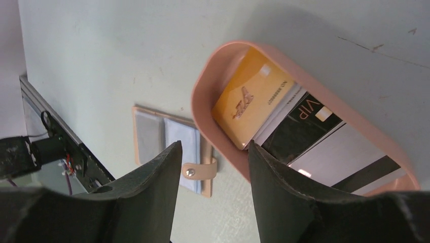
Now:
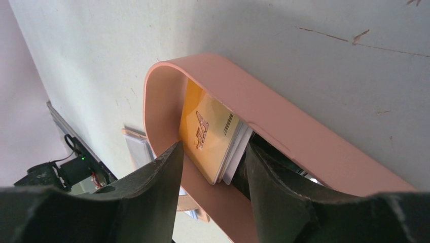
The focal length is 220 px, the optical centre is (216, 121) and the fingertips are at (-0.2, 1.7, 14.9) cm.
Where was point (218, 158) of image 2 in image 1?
[253, 126]
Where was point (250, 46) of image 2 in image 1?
[296, 44]
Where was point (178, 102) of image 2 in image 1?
[221, 79]
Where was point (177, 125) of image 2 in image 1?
[213, 99]
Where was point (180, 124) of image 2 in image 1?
[219, 98]
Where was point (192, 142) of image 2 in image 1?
[229, 113]
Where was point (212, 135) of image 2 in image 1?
[254, 106]
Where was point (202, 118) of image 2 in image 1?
[248, 92]
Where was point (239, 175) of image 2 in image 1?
[272, 140]
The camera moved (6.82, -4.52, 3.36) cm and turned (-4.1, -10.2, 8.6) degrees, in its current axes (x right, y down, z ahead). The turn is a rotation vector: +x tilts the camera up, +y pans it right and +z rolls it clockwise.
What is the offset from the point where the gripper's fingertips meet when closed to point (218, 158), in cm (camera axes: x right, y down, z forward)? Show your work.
Same point in image 1: (253, 126)
Lens distortion: small
With the camera's turn undone = (253, 126) rotated by (4.1, 10.2, -8.6) degrees = (294, 101)
Shift in x = 294 - 218 = 76 px
Pixels from centre = 294 - 216 = 78 px
Depth = (focal length * move right - pixels from centre * move ahead) / shift = (220 * 6.82 - 78 * 3.36) / 76 = (1500.4 - 262.08) / 76 = 1238.32 / 76 = 16.3 cm
Right of the camera = (x - centre x) * depth / focal length = (218 - 216) * 16.3 / 220 = 0.1 cm
Down from the camera = (y - centre y) * depth / focal length = (158 - 121) * 16.3 / 220 = 2.7 cm
Offset = (right, down, depth) - fingertips = (0.1, 2.7, 16.3) - (-0.2, 1.7, 14.9) = (0.3, 1.0, 1.4) cm
Would closing now pinch that exact spot? maybe
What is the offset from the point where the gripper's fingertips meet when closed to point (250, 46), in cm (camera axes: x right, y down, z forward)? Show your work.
Same point in image 1: (296, 44)
Lens distortion: small
With the camera's turn undone = (296, 44) rotated by (4.1, 10.2, -8.6) degrees = (332, 3)
Shift in x = 332 - 250 = 82 px
Pixels from centre = 332 - 216 = 116 px
Depth = (focal length * move right - pixels from centre * move ahead) / shift = (220 * 6.82 - 116 * 3.36) / 82 = (1500.4 - 389.76) / 82 = 1110.64 / 82 = 13.5 cm
Right of the camera = (x - centre x) * depth / focal length = (250 - 216) * 13.5 / 220 = 2.1 cm
Down from the camera = (y - centre y) * depth / focal length = (46 - 121) * 13.5 / 220 = -4.6 cm
Offset = (right, down, depth) - fingertips = (2.1, -4.6, 13.5) - (-0.2, 1.7, 14.9) = (2.3, -6.3, -1.4) cm
Would closing now pinch that exact spot? no
